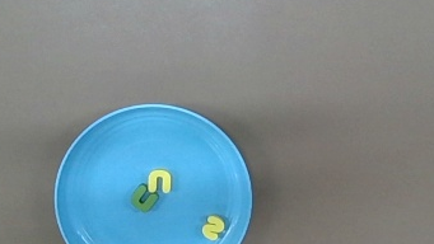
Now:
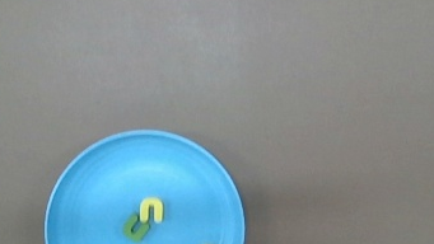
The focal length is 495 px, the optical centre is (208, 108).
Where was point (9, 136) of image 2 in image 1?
[15, 107]
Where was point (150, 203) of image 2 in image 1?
[158, 175]
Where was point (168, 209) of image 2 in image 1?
[176, 180]
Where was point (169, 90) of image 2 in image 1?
[178, 62]
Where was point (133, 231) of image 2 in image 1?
[141, 202]
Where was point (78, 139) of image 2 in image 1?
[85, 110]
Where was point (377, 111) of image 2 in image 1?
[388, 84]
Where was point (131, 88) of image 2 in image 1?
[139, 59]
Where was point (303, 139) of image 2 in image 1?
[312, 112]
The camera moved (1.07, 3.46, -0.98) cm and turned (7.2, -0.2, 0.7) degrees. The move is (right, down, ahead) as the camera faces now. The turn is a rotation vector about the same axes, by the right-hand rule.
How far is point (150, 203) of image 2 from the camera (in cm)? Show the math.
Same point in image 1: (158, 175)
Lens distortion: small
Corrected for the turn = (158, 175) rotated by (-7.2, 0.2, -0.7) degrees = (160, 240)
Disparity in y = 240 - 203 = 37 px
Pixels from centre = 240 - 108 = 132 px
Depth = (focal length * move down - pixels from centre * move ahead) / disparity = (495 * 3.46 - 132 * (-0.98)) / 37 = (1712.7 - (-129.36)) / 37 = 1842.06 / 37 = 49.8 cm
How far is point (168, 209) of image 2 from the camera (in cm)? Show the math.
Same point in image 1: (176, 180)
Lens distortion: small
Corrected for the turn = (176, 180) rotated by (-7.2, 0.2, -0.7) degrees = (178, 245)
Disparity in y = 245 - 209 = 36 px
Pixels from centre = 245 - 108 = 137 px
Depth = (focal length * move down - pixels from centre * move ahead) / disparity = (495 * 3.46 - 137 * (-0.98)) / 36 = (1712.7 - (-134.26)) / 36 = 1846.96 / 36 = 51.3 cm
